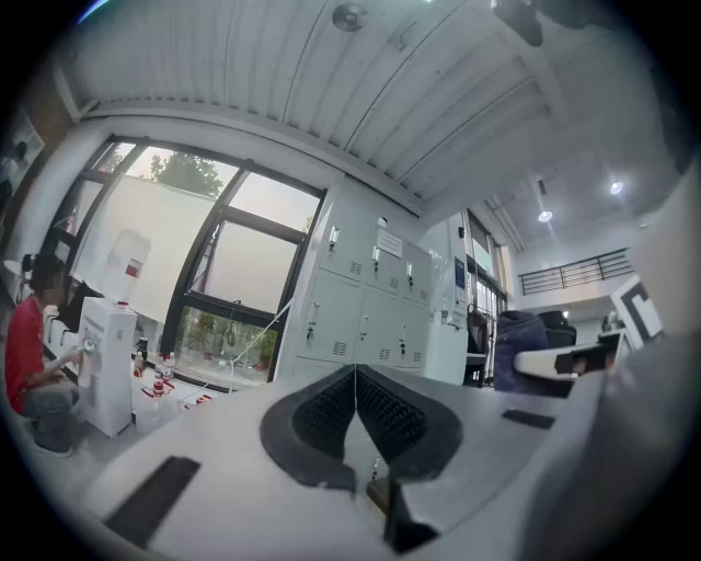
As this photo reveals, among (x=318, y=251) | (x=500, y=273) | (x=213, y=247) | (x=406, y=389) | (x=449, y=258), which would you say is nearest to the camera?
(x=406, y=389)

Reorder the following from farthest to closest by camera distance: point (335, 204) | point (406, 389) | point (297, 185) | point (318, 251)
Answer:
point (297, 185)
point (335, 204)
point (318, 251)
point (406, 389)

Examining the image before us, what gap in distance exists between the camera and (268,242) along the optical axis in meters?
1.463

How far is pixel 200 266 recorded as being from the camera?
1.139 m

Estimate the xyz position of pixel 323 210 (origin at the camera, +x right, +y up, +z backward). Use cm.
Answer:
(-27.9, 68.9, -154.3)

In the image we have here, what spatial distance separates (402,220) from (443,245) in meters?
0.799

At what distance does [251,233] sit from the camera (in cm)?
140.3

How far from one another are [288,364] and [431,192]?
2.284m

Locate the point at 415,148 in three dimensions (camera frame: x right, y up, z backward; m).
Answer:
(0.649, 1.352, -1.360)

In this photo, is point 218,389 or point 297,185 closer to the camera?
point 218,389

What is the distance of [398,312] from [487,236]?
4978mm

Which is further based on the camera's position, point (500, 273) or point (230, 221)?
point (500, 273)

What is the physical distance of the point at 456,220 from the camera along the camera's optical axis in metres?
2.533

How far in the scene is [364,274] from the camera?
960mm

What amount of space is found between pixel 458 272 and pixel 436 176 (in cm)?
138.9

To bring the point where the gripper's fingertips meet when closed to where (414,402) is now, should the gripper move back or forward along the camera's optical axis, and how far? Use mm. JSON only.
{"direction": "back", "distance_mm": 51}

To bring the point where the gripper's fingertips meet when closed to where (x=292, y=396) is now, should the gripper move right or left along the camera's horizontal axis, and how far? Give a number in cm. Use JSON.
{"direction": "left", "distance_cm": 3.5}

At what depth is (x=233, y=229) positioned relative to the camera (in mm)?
1339

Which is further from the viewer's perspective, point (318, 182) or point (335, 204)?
point (318, 182)

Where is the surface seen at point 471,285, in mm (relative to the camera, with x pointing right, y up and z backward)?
(2364, -95, -2857)

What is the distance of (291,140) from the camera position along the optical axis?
4.219 feet

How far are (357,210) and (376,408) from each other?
1.727 m

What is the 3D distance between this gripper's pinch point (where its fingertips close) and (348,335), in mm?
778

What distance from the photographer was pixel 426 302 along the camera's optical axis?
3.775ft

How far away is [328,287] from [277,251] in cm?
92.1

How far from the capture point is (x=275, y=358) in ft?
4.241

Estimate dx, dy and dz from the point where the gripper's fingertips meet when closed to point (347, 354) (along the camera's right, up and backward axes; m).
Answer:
(-0.030, -0.336, -0.716)
